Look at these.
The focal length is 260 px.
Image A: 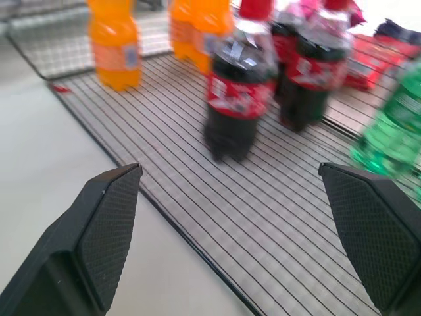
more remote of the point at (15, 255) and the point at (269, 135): The point at (269, 135)
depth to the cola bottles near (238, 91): 225 millimetres
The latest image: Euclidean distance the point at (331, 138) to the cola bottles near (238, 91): 183 millimetres
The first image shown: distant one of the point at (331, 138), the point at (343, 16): The point at (331, 138)
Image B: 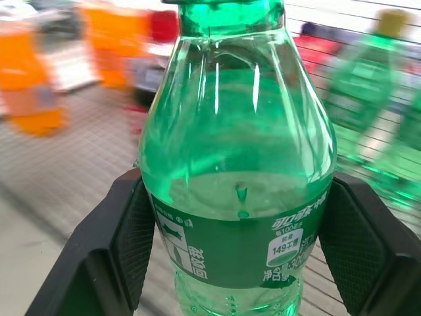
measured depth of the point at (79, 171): 283 millimetres
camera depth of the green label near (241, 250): 68 millimetres
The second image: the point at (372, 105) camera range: 228 millimetres
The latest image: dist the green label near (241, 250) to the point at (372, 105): 224 millimetres
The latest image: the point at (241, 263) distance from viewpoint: 71 millimetres
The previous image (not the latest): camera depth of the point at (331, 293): 196 millimetres
